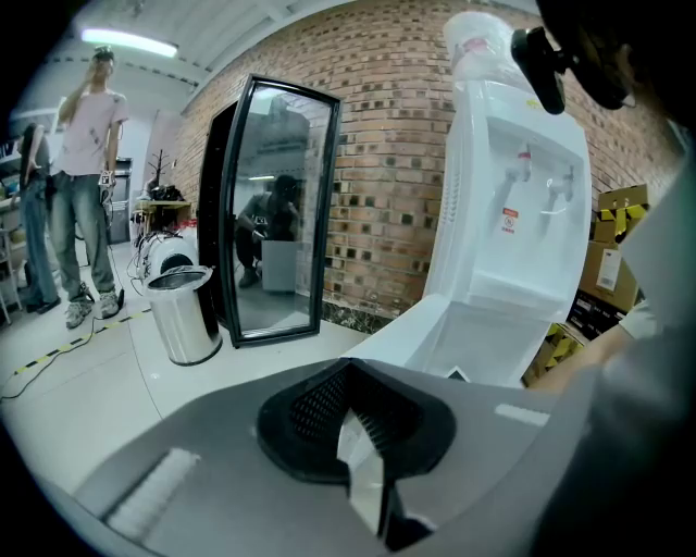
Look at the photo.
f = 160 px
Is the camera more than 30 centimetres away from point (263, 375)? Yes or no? Yes.
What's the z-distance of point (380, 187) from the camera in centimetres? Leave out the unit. 63.4
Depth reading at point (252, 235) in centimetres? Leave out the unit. 51.4
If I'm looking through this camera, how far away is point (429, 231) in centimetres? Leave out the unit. 60.2
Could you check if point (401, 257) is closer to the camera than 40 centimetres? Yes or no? No.
